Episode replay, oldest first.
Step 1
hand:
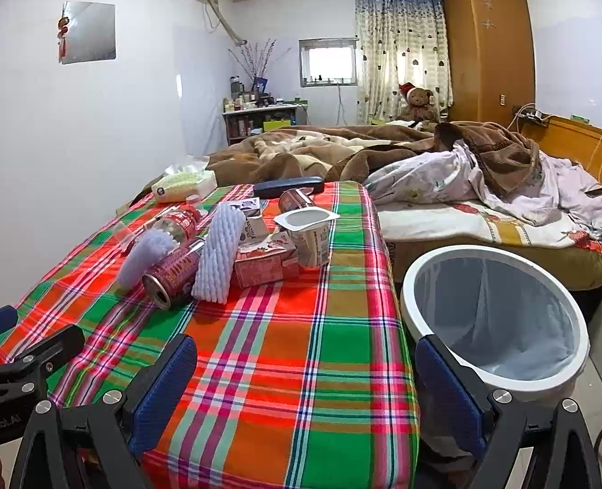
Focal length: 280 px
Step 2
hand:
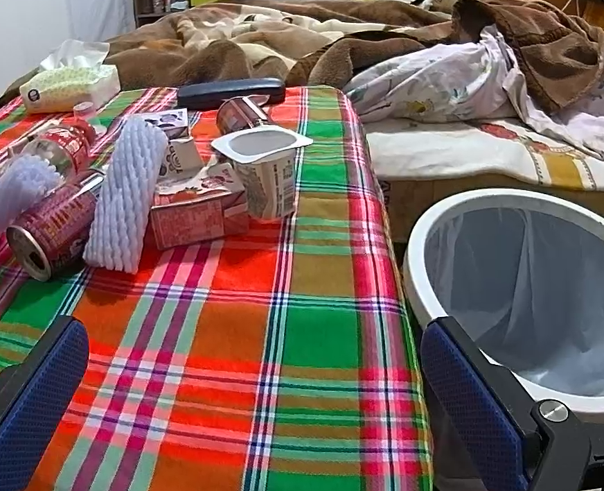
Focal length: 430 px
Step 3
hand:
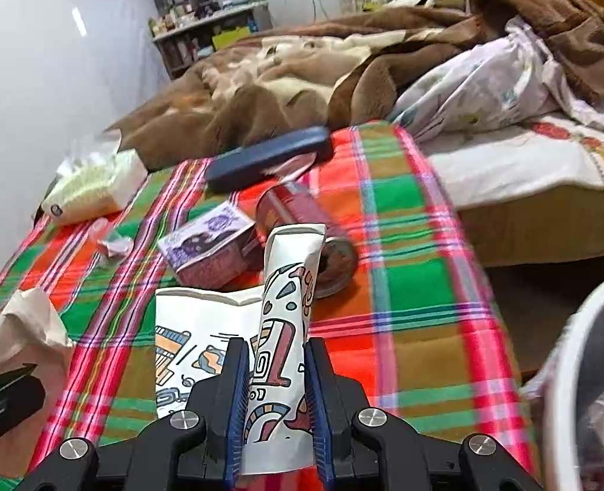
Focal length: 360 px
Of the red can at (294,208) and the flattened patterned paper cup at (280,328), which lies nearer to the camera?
flattened patterned paper cup
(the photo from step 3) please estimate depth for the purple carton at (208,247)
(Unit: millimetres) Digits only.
257
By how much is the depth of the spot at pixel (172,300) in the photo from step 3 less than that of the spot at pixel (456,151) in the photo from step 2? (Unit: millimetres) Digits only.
567
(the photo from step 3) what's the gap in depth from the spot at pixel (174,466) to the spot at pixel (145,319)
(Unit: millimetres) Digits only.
203
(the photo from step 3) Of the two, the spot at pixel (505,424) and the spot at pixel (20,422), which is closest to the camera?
spot at pixel (20,422)
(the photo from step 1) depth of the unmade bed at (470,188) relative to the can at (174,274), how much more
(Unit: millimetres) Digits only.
537
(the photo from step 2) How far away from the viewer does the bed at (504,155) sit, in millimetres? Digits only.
700
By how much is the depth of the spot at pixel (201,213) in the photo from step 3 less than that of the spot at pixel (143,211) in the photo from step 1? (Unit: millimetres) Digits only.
210
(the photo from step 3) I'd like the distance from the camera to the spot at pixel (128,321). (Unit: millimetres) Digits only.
265
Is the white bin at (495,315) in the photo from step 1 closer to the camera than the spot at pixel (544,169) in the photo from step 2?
yep
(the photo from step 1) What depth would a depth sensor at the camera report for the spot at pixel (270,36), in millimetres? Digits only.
2265
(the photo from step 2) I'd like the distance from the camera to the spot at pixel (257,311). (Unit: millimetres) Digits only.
252
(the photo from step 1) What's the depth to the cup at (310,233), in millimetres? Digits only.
306
